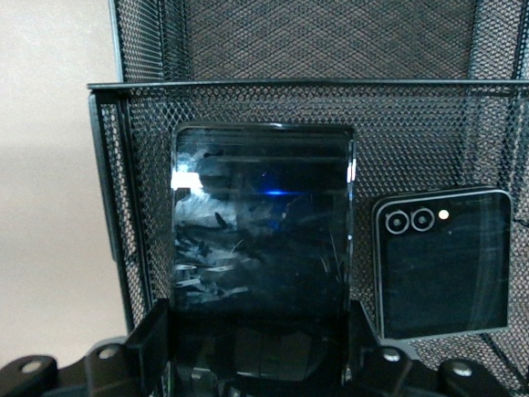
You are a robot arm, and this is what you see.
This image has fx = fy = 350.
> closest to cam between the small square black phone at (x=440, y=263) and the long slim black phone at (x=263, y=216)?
The closer one is the long slim black phone.
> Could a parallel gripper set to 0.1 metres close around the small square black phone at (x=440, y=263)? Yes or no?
yes
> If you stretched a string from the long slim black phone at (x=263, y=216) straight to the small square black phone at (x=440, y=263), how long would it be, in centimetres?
About 10 centimetres apart.
